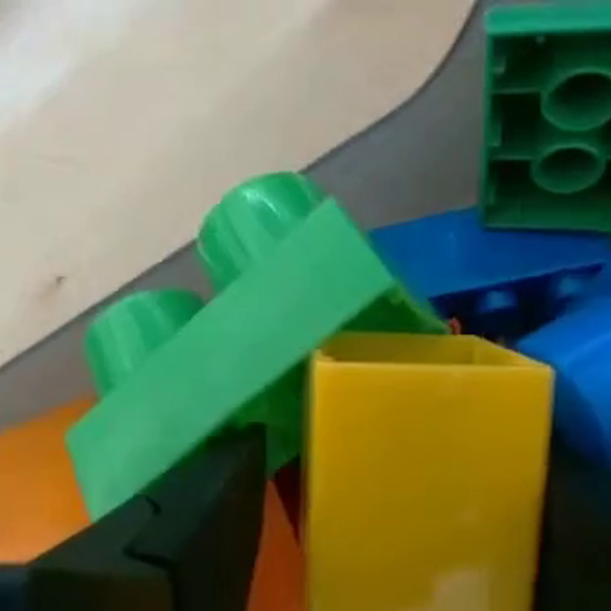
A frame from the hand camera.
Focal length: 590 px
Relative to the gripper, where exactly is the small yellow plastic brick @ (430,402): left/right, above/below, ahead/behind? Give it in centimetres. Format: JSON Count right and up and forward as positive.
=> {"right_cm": 0.5, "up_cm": 2.2, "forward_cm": -3.0}
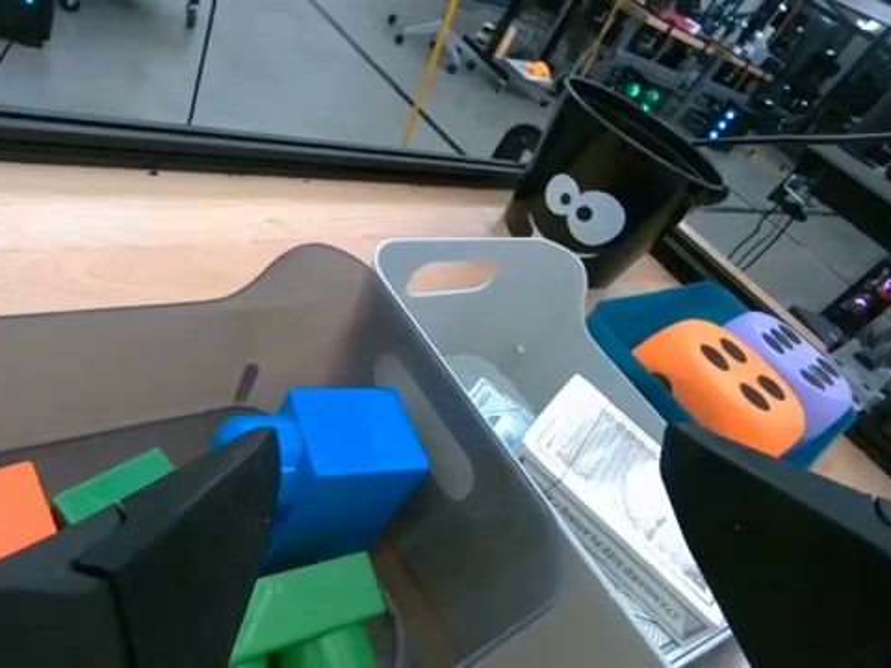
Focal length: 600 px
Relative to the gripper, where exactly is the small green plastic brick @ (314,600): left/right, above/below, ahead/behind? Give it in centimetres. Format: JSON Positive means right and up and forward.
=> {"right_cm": -3.8, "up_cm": -7.1, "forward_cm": 3.7}
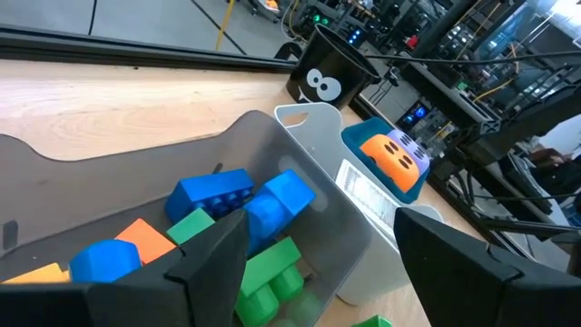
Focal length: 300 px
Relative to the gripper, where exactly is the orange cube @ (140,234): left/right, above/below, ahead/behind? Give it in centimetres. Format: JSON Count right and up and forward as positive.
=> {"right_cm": -9.9, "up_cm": -4.0, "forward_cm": 4.9}
